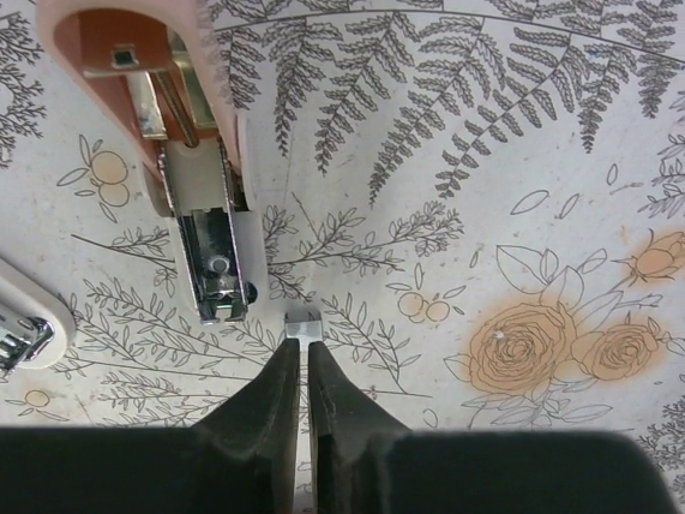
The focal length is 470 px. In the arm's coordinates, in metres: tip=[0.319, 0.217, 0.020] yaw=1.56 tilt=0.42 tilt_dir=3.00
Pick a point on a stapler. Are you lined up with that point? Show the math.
Stapler: pixel (145, 57)
Going straight down, the gripper lands at: (301, 326)
Offset right in the picture ≈ -0.025 m
Offset up in the picture ≈ 0.084 m
Picture right, in the arm's axes = (cos(yaw), sin(yaw)) = (cos(1.56), sin(1.56)) = (0.011, 1.000)
Picture up, in the arm's axes = (-sin(yaw), cos(yaw)) = (-1.000, 0.011)
Move = offset right × picture right + offset up × picture up = -0.025 × (0.011, 1.000) + 0.084 × (-1.000, 0.011) = (-0.084, -0.024) m
Goal = tip + move = (0.319, 0.217) + (-0.084, -0.024) = (0.235, 0.193) m
Distance to move = √((-0.084)² + (-0.024)²) = 0.087 m
Lined up (within 0.02 m)? 0.087 ≥ 0.02, so no
